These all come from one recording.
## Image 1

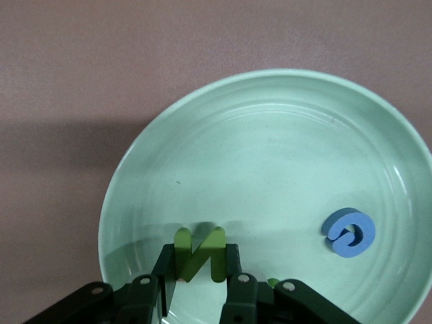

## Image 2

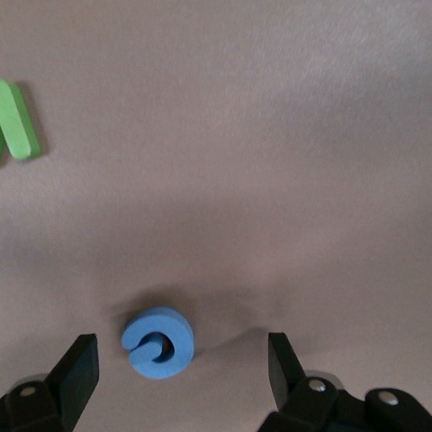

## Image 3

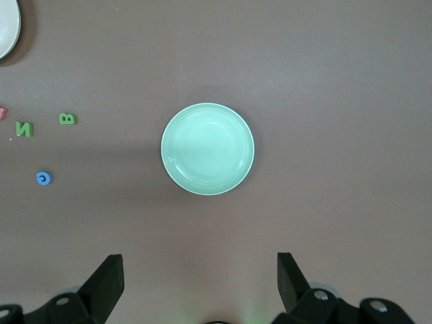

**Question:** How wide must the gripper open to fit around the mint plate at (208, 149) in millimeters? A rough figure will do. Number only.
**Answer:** 198

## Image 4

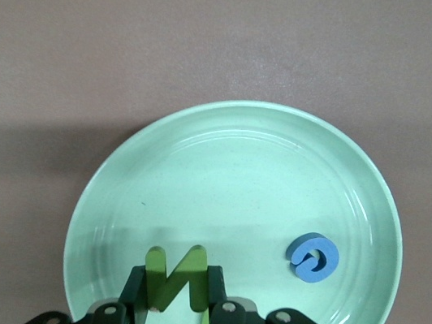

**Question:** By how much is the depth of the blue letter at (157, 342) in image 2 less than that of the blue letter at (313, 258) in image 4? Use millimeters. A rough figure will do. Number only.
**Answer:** 46

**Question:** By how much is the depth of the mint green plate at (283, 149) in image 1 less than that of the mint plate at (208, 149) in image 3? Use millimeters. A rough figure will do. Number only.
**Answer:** 417

